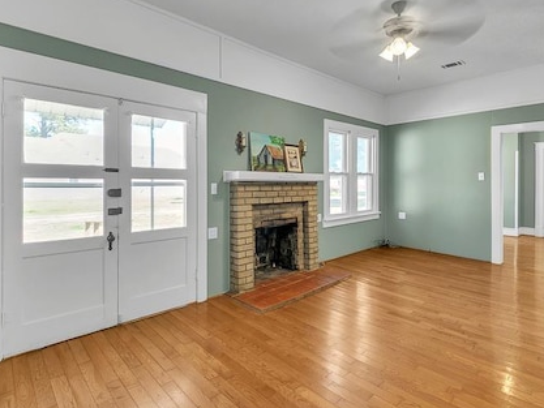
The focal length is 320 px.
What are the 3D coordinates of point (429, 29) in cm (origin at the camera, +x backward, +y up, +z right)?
(-333, 193, 174)

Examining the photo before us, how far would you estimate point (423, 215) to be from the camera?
594 cm

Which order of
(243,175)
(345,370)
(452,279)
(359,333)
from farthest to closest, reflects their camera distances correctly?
(452,279)
(243,175)
(359,333)
(345,370)

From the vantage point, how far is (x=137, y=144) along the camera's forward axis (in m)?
3.04

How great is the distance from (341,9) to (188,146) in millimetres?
2074

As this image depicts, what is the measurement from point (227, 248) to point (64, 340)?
1713 mm

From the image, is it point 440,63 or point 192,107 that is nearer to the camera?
point 192,107

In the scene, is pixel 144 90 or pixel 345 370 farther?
pixel 144 90

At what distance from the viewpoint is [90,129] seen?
9.03 feet

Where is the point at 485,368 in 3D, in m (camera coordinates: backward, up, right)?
(-2.35, -1.15, 1.52)

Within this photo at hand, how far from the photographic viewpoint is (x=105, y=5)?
2.75 meters

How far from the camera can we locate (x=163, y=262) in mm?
3305

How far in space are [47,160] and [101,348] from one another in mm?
1554

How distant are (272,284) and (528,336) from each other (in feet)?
8.28

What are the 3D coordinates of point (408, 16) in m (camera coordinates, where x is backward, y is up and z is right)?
(-3.05, 1.90, 1.38)

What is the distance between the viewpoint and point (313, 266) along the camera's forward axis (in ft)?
15.3

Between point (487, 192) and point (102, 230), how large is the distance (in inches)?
216

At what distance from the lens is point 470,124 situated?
5237mm

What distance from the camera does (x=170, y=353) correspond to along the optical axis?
2590mm

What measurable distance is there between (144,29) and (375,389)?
3.56 meters

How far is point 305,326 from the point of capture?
9.97ft

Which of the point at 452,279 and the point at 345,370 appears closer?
the point at 345,370

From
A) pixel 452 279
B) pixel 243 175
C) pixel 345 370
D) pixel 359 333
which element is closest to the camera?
pixel 345 370
